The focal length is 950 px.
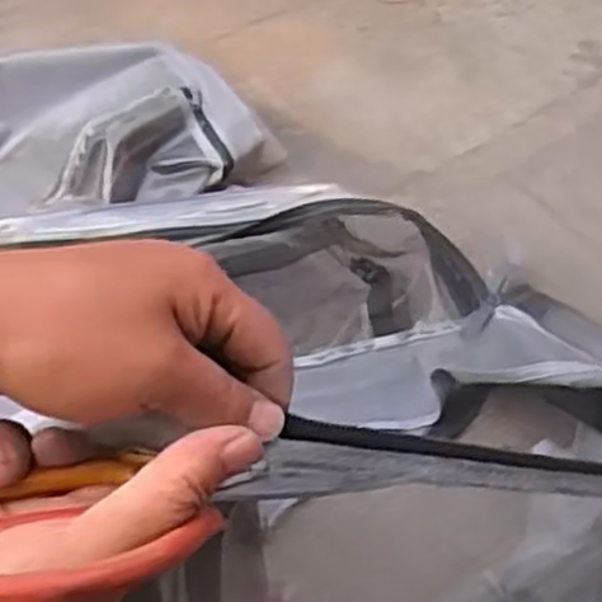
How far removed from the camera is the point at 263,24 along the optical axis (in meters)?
1.282

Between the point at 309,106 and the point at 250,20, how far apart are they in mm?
212

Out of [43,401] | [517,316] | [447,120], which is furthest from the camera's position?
[447,120]

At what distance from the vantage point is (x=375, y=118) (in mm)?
1147

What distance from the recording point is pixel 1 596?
0.805 ft

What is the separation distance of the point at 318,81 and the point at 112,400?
0.918m

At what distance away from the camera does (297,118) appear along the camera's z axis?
1.145 m

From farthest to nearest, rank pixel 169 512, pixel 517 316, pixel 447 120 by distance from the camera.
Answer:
pixel 447 120
pixel 517 316
pixel 169 512

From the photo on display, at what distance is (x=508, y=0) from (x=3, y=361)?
46.24 inches

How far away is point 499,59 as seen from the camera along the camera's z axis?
1234 millimetres

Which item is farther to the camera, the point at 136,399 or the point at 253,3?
the point at 253,3

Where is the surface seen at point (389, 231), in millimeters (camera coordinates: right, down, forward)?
(85, -66, 890)

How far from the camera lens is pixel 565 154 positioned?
1102 millimetres

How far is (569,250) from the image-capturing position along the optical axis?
100.6cm

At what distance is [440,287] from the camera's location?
2.925ft

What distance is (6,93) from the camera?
1094 millimetres

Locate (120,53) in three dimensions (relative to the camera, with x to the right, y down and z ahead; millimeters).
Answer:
(-207, -289, 1138)

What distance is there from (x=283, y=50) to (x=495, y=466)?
3.041 ft

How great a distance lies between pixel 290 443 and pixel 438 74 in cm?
93.5

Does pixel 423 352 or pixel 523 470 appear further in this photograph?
pixel 423 352

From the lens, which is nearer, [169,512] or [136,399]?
[169,512]

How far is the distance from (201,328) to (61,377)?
51mm

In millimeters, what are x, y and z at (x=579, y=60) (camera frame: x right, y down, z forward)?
(375, -324, 1230)
